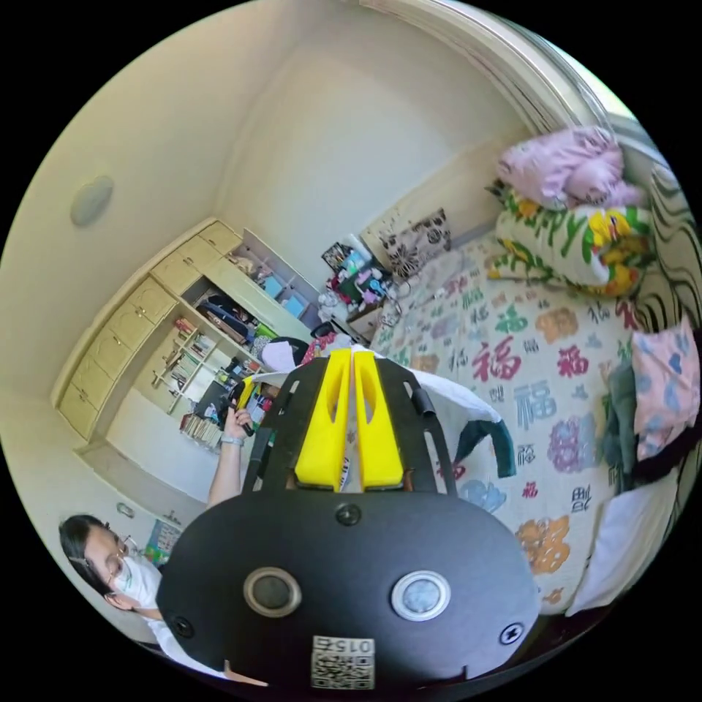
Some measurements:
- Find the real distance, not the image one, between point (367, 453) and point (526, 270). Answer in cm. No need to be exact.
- 124 centimeters
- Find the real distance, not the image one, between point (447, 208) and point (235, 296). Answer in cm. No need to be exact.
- 260 centimeters
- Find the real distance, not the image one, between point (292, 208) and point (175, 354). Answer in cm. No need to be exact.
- 240 centimeters
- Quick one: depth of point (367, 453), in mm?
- 64 millimeters
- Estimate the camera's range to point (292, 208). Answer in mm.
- 2052 millimeters
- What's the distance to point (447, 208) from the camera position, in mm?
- 1387 millimeters
